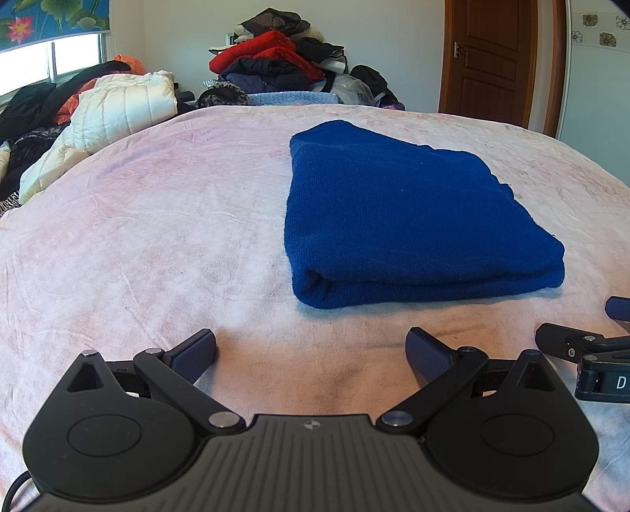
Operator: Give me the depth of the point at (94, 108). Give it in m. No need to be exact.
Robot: ~0.49m.
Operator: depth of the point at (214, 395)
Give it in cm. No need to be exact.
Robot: ~12cm.
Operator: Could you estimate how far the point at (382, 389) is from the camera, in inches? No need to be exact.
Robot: ~5in.
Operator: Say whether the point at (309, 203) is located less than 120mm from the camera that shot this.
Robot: Nope.
